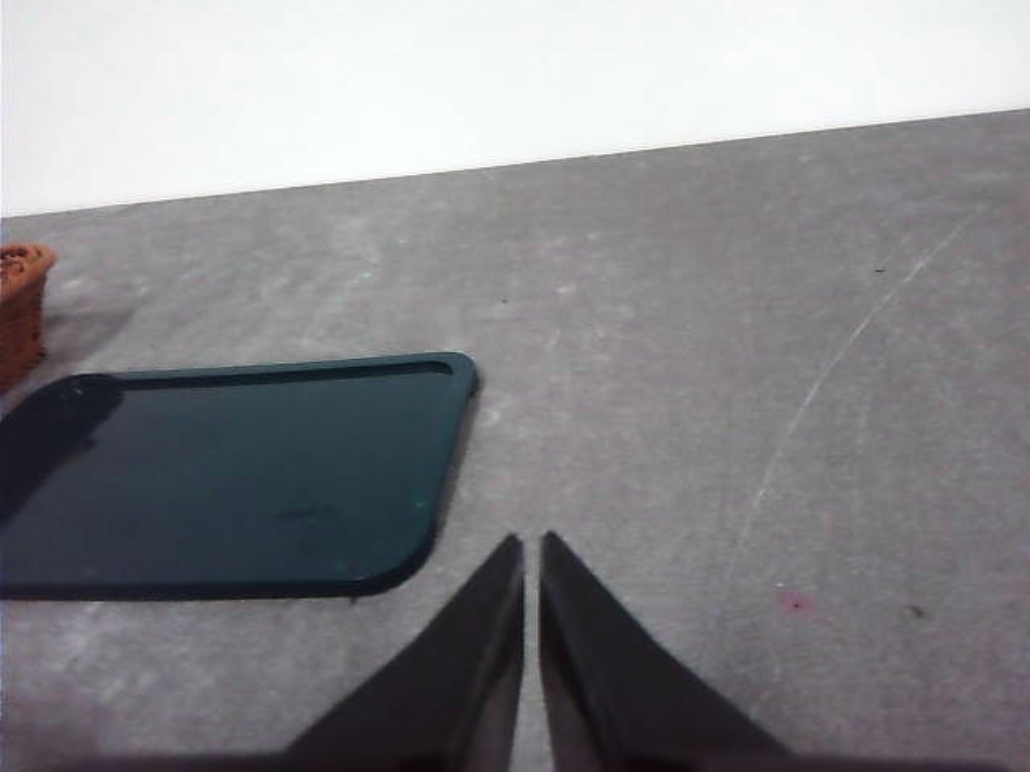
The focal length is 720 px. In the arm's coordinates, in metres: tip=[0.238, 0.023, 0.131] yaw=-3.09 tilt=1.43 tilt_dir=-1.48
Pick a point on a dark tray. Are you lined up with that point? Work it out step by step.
Dark tray: at (227, 473)
Going straight down, the gripper lands: below the picture
Offset right in the picture ≈ -0.166 m
Offset up in the picture ≈ 0.187 m
Picture right, in the arm's axes = (cos(yaw), sin(yaw)) = (cos(-3.09), sin(-3.09)) = (-0.999, -0.052)
Picture up, in the arm's axes = (-sin(yaw), cos(yaw)) = (0.052, -0.999)
Move = offset right * picture right + offset up * picture up = -0.166 * (-0.999, -0.052) + 0.187 * (0.052, -0.999) = (0.176, -0.178) m
Target = tip + move = (0.238, 0.023) + (0.176, -0.178) = (0.414, -0.155) m
Length of the move = sqrt(0.176^2 + (-0.178)^2) = 0.250 m
Lined up (within 0.02 m)? 0.250 >= 0.02, so no
